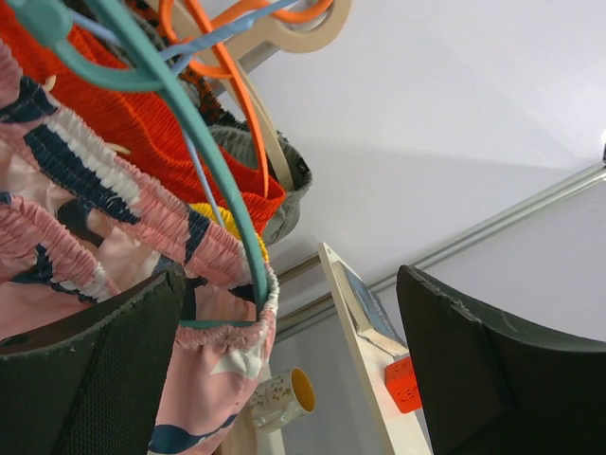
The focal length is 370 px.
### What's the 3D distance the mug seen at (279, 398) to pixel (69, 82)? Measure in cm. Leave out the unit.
61.0

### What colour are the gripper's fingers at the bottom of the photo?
The gripper's fingers are black.

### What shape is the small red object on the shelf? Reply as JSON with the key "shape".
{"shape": "cube"}

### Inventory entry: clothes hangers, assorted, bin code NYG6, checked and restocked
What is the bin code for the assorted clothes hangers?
NYG6

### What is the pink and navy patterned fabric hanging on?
A teal hanger

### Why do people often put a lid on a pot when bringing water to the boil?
A lid keeps the heat in, so the water boils faster.

